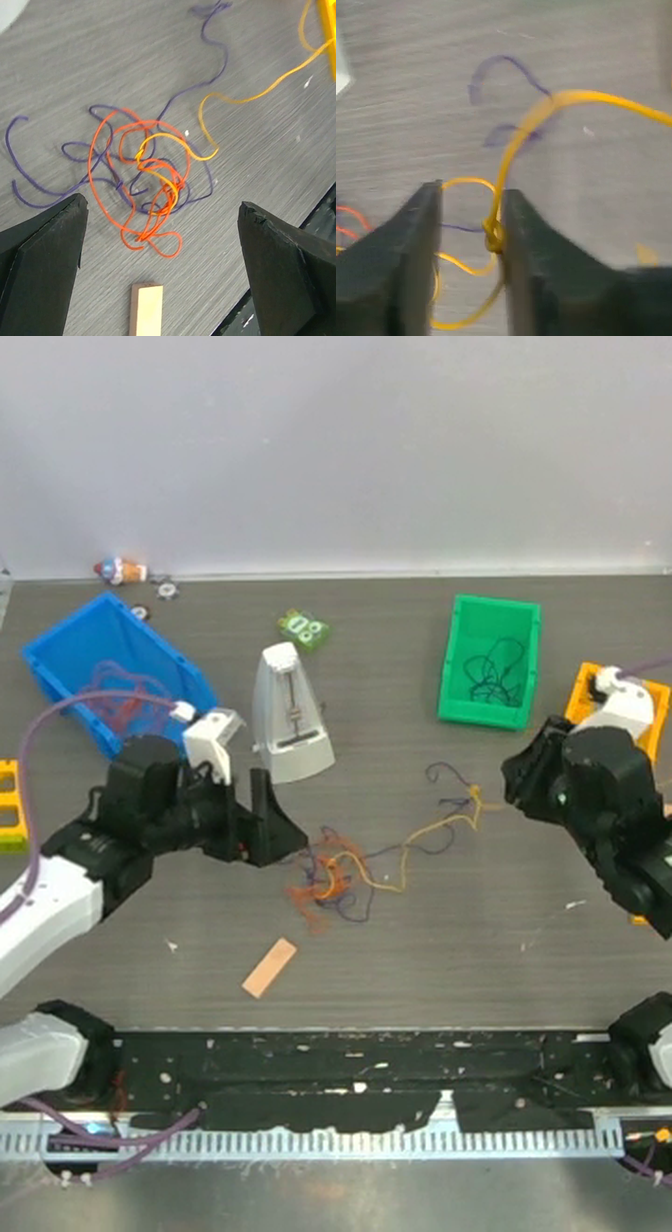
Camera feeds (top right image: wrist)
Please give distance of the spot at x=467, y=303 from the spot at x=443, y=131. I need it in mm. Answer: I get 135mm.
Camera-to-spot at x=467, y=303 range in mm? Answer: Depth: 348mm.
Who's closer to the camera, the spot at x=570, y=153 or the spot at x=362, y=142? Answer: It's the spot at x=570, y=153.
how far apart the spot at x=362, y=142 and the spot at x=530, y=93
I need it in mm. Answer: approx 157mm
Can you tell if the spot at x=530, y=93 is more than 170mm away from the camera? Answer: Yes
